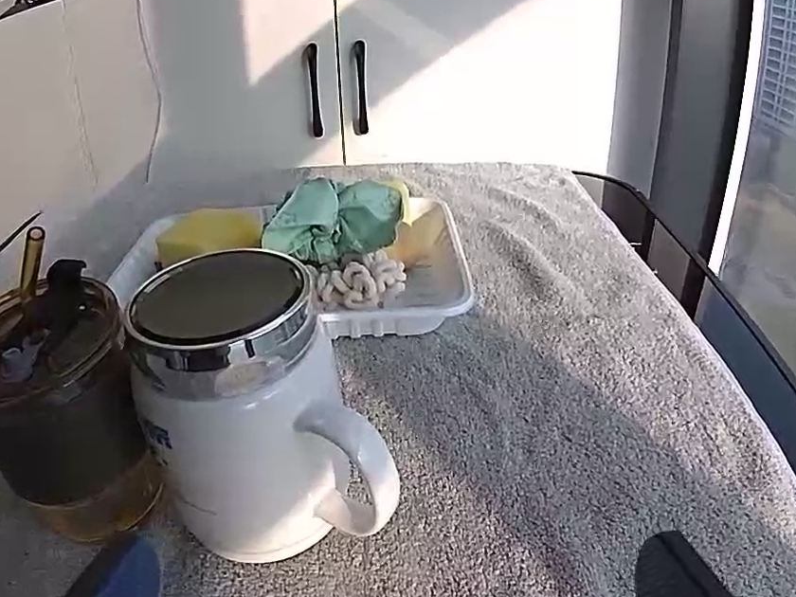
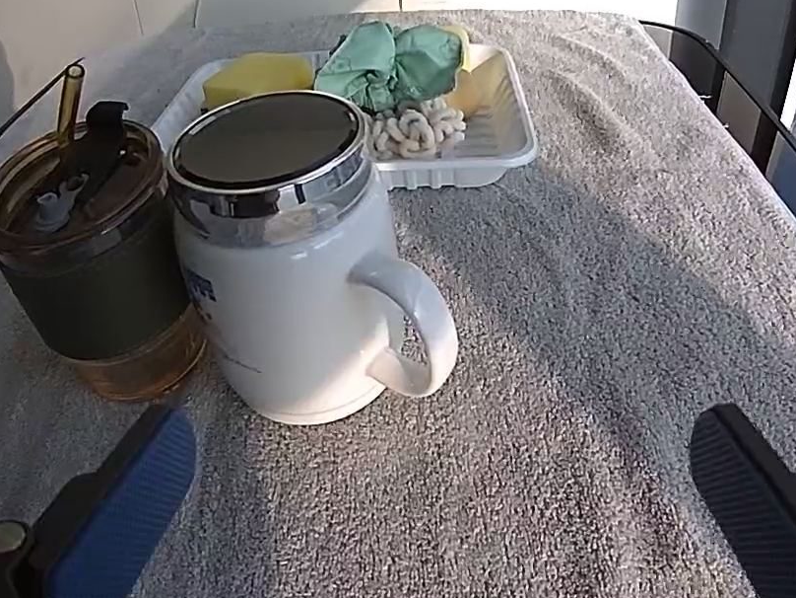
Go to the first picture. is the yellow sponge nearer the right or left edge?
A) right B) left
B
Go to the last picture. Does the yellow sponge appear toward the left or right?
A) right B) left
B
